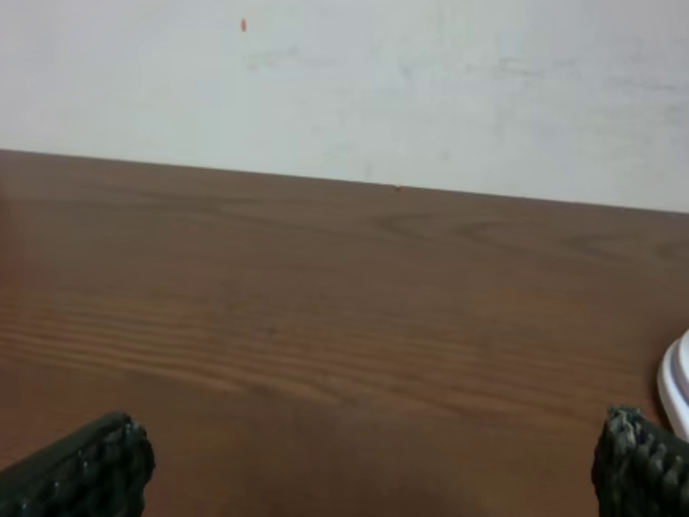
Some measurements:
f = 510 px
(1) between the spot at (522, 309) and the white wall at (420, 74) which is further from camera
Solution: The white wall at (420, 74).
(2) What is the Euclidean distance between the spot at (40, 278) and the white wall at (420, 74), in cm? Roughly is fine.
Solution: About 41 centimetres.
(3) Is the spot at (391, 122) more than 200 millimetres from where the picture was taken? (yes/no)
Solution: Yes.
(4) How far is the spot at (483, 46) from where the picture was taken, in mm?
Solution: About 528 millimetres.
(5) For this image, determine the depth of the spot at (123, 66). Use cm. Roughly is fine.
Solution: About 59 centimetres.
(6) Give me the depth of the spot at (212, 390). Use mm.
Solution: About 330 millimetres.
